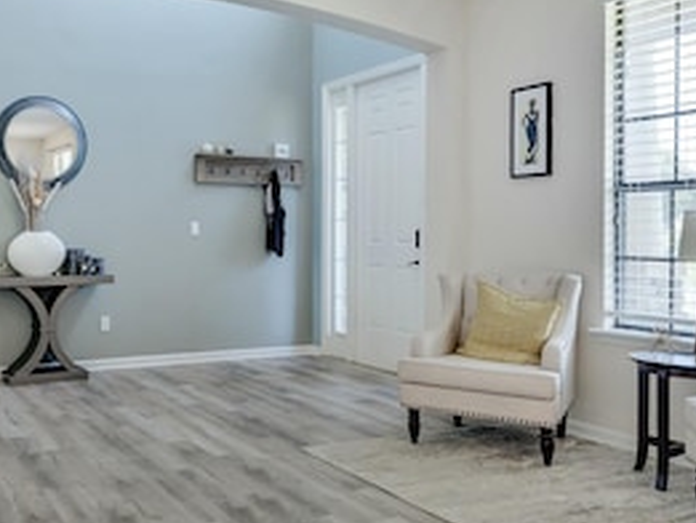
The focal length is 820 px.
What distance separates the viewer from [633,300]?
443 centimetres

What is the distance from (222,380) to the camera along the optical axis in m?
5.89

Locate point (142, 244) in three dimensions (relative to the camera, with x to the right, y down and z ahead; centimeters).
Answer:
(-168, -14, 648)

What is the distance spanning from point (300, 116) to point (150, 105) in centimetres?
140

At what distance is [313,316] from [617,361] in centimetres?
340

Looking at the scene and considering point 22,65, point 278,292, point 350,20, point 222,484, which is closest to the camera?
point 222,484

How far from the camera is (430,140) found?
17.5ft

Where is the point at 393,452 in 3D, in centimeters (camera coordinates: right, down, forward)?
(20, 93, 398)

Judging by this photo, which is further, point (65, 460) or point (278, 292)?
point (278, 292)

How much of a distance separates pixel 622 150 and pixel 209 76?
3.59m

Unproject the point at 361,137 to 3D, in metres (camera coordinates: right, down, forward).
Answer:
(0.06, -0.99, 6.89)

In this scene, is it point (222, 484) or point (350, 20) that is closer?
point (222, 484)

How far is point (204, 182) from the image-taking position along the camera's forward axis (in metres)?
6.79

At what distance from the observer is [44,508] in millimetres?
2958

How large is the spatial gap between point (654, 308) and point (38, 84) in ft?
14.7

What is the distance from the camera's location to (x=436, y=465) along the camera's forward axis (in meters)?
3.78

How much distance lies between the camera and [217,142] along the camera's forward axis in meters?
6.86

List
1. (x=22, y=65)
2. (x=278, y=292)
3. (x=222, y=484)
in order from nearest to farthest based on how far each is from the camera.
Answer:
(x=222, y=484) → (x=22, y=65) → (x=278, y=292)

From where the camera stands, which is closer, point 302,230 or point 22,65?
point 22,65

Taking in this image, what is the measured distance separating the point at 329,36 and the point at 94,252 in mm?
2737

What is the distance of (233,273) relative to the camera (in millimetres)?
6948

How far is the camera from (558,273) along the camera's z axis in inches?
183

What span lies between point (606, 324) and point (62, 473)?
2.85 metres
